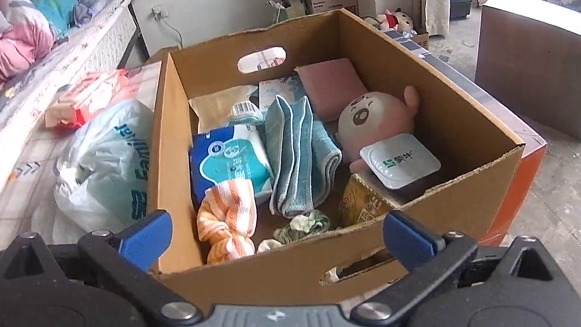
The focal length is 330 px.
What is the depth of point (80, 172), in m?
0.32
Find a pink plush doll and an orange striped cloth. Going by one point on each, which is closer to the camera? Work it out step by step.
Pink plush doll: at (376, 116), depth ≈ 33.9 cm
Orange striped cloth: at (228, 208), depth ≈ 29.9 cm
Comparison: 29.9 < 33.9
Closer to the camera: orange striped cloth
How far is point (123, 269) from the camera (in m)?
0.07
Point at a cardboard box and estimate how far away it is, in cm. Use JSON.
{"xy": [458, 130], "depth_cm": 28.5}
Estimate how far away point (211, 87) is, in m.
0.53
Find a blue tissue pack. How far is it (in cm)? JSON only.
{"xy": [228, 152], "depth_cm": 38.1}
